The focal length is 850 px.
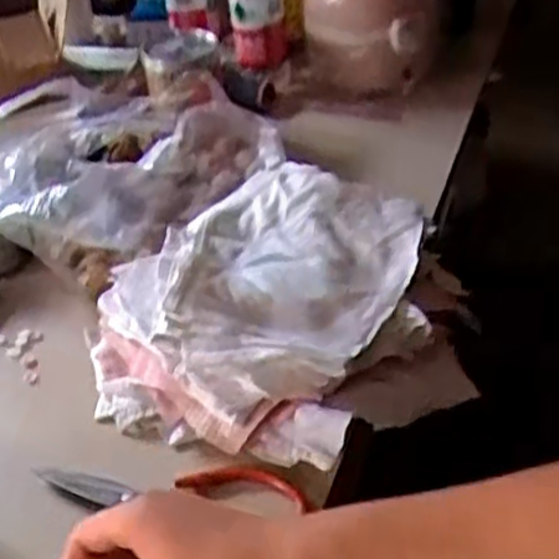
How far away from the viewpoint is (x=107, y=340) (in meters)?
0.669

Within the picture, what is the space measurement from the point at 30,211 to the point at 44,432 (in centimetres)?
19.0

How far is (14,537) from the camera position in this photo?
571mm

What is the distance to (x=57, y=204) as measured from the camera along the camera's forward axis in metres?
0.721

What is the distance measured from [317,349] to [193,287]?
0.105m

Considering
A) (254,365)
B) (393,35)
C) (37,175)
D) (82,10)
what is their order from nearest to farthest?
(254,365) → (37,175) → (393,35) → (82,10)

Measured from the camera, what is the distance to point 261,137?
84.5 cm

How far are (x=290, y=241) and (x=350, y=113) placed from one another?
0.336m

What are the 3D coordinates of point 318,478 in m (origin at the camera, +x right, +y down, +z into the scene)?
(0.027, 0.137, 0.580)

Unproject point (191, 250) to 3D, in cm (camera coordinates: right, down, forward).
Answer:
(-6.6, -2.2, 64.8)

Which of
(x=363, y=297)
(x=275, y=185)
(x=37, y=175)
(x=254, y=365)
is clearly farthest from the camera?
(x=37, y=175)

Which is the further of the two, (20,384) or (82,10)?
(82,10)

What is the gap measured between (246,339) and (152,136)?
1.190 ft

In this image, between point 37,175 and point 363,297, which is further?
point 37,175

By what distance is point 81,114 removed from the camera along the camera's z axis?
2.948 feet

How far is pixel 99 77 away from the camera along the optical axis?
3.345ft

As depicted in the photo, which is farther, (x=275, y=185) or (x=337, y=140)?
(x=337, y=140)

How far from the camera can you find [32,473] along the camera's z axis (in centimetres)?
60.7

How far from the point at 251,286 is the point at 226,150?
0.271 meters

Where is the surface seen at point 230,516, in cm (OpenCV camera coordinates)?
(-2.5, 12.1, 43.2)

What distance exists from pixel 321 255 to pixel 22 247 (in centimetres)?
27.2

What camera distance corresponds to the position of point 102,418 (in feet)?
2.106

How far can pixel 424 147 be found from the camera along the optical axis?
106.6 centimetres
